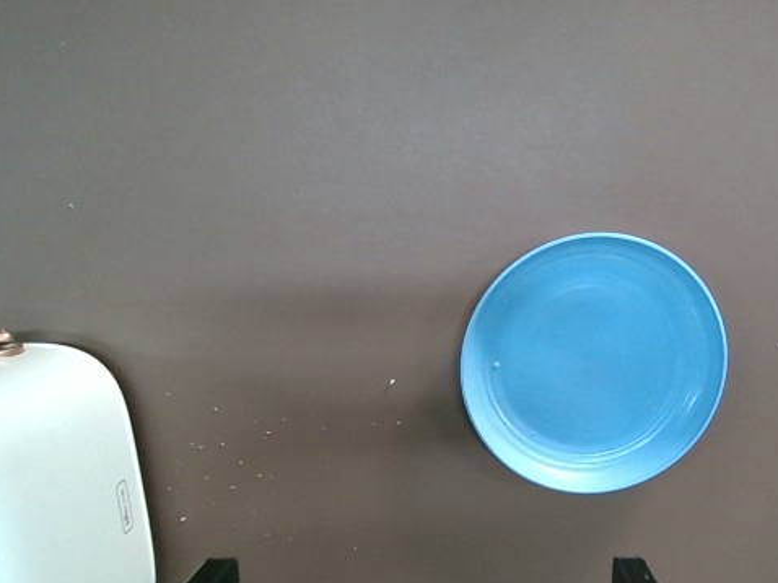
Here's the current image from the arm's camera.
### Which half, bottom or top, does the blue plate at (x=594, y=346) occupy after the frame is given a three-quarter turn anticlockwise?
bottom

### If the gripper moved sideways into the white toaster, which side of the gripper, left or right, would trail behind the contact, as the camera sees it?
right

